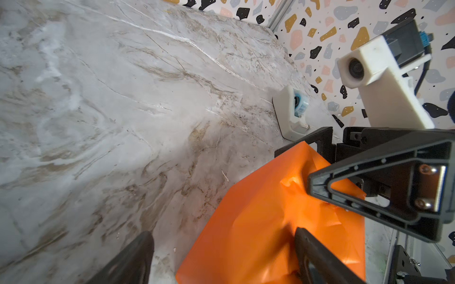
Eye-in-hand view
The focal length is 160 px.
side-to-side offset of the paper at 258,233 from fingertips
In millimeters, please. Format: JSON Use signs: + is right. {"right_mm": 20}
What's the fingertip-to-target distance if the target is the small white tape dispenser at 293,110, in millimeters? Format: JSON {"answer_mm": 322}
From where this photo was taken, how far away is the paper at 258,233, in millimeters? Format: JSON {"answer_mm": 95}
